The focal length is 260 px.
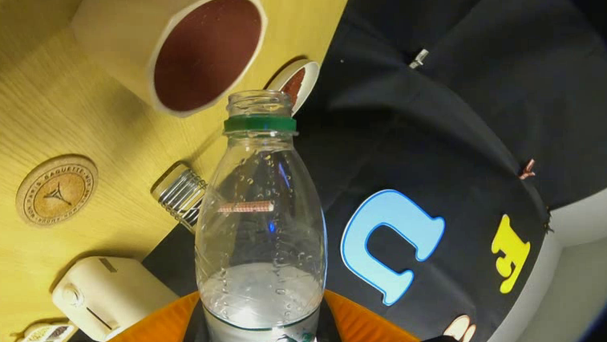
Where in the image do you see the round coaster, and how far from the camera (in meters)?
(57, 189), 0.168 meters

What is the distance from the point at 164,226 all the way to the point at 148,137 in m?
0.261

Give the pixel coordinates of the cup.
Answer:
(173, 41)

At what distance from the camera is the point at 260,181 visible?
98 mm

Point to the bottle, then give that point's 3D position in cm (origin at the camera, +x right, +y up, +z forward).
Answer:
(261,238), at (-1.5, -2.8, 9.3)

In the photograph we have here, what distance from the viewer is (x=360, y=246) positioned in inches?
26.39

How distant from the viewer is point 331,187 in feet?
2.340

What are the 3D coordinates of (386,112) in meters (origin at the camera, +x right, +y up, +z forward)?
(0.294, 0.231, 0.866)

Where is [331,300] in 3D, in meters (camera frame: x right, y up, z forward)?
(0.017, -0.075, 0.118)

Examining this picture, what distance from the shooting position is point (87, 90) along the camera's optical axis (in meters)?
0.151

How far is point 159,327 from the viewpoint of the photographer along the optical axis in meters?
0.081

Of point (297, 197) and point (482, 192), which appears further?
point (482, 192)

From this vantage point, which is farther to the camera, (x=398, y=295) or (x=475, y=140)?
(x=475, y=140)

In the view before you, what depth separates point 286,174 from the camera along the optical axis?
0.102 metres

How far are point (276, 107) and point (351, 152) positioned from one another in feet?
2.238

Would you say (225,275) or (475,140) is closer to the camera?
(225,275)

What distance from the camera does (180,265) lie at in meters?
0.556

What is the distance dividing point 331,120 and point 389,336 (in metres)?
0.762

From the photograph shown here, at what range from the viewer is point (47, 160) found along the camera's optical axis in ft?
0.473

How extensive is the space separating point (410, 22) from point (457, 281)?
1048mm
